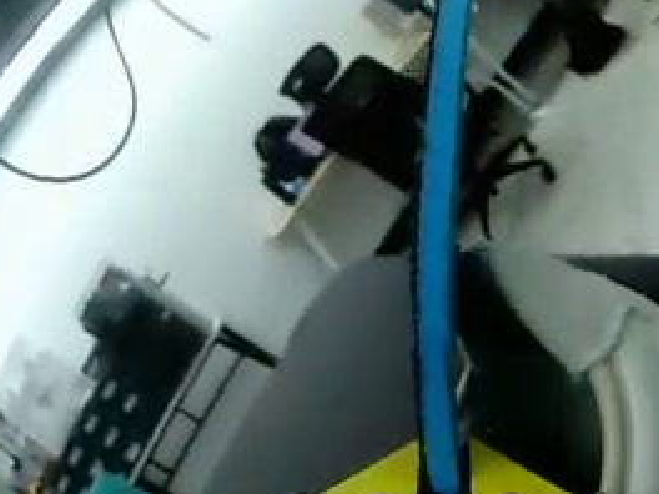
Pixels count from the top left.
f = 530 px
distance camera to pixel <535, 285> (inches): 4.8
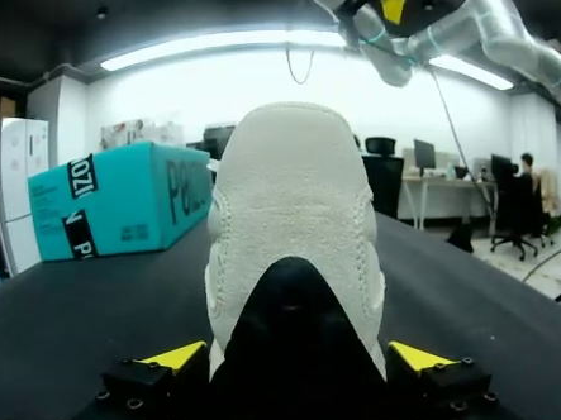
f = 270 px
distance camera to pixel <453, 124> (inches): 129.8
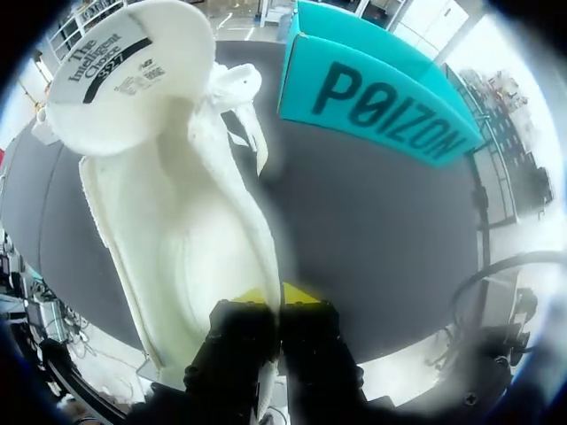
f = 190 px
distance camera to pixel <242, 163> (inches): 9.9
